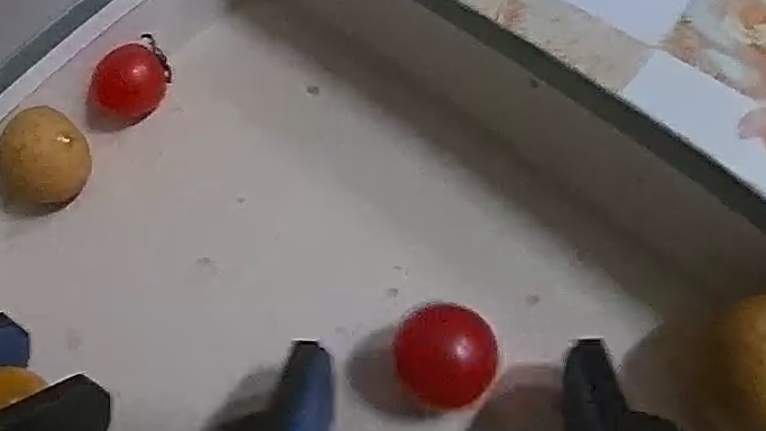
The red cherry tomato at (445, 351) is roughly 1.8cm across.
